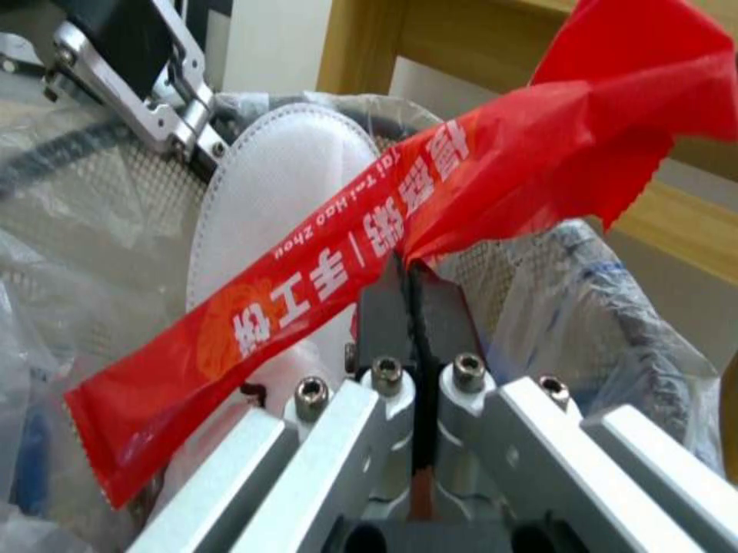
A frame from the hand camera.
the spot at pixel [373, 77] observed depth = 143.0 cm
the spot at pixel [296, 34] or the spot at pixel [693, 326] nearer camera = The spot at pixel [693, 326]
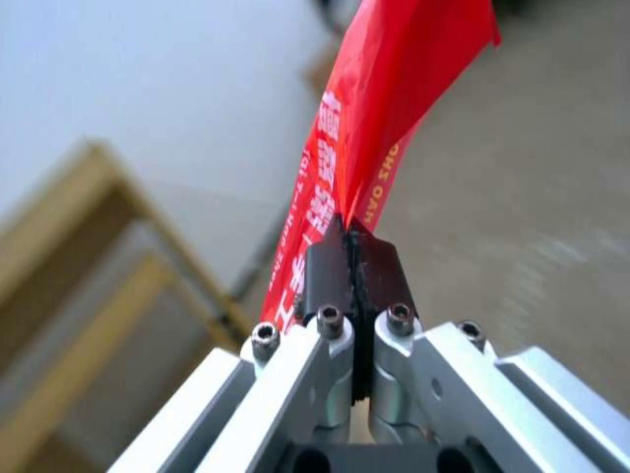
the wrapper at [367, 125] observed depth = 13.3 cm
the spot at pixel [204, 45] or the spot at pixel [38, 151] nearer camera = The spot at pixel [38, 151]
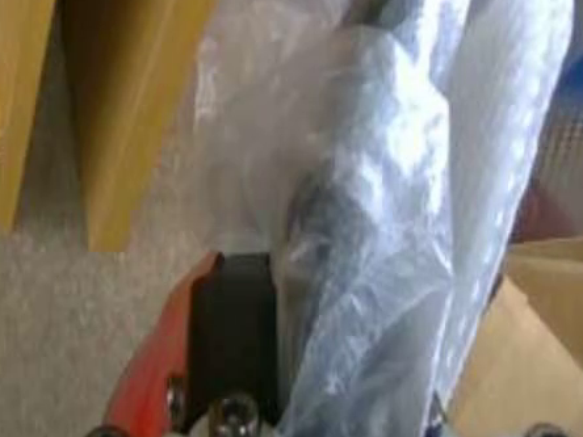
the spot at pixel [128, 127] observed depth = 41.2 cm
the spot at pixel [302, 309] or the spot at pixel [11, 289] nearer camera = The spot at pixel [302, 309]
